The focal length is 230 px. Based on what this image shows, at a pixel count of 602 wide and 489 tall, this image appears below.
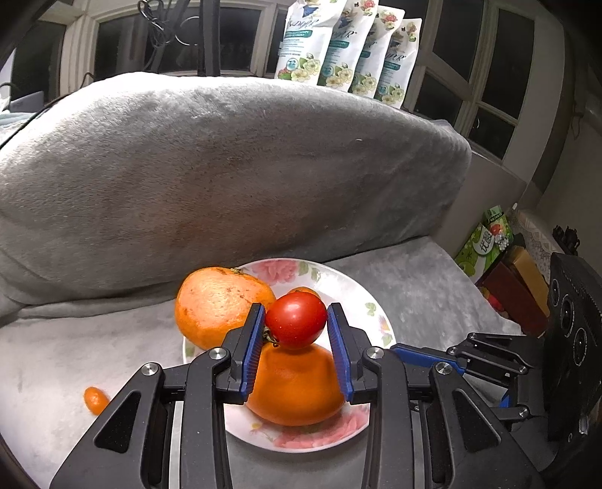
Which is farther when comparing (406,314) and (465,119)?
(465,119)

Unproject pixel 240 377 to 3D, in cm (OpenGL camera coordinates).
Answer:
(-2.0, -4.5, -7.1)

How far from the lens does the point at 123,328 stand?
0.561 ft

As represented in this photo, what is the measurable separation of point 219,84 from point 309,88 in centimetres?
7.3

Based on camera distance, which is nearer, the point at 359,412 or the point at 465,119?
the point at 359,412

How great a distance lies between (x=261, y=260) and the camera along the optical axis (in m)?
0.234

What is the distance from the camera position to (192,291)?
5.21 inches

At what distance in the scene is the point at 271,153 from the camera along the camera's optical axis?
0.160m

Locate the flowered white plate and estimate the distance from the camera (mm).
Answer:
(341, 280), 234 mm

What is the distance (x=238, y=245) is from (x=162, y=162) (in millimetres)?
101

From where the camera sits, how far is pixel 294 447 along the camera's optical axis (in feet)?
0.373

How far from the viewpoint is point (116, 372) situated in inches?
5.45

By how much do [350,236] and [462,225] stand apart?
1.456 feet

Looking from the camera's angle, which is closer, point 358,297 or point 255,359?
point 255,359

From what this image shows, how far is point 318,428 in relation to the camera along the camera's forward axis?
132mm

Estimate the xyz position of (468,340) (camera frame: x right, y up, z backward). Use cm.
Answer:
(13.5, -7.1, -13.5)

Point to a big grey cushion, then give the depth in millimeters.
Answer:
[226, 169], 149 millimeters

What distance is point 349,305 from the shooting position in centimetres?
22.3

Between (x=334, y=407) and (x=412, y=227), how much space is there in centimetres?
29.5

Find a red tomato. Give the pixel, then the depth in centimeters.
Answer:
(296,319), 11.0 centimeters

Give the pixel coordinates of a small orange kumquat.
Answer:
[96,400]
